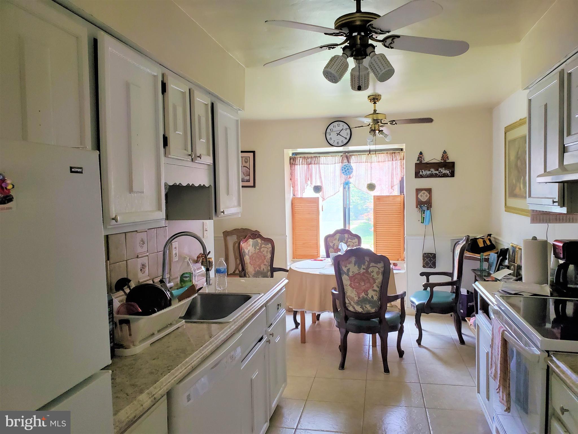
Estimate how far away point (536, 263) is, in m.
2.39
